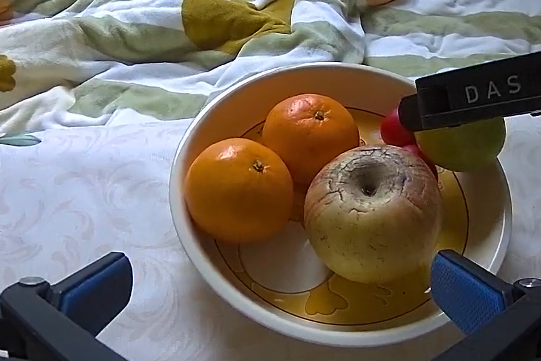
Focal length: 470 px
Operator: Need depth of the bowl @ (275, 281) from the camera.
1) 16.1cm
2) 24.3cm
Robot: 2
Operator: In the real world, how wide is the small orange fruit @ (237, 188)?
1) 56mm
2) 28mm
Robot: 1
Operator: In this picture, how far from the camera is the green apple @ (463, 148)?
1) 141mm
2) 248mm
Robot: 2
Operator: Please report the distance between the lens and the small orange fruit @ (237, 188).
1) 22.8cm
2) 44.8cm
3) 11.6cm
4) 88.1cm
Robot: 1
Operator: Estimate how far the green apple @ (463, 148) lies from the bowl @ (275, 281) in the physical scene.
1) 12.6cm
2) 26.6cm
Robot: 1
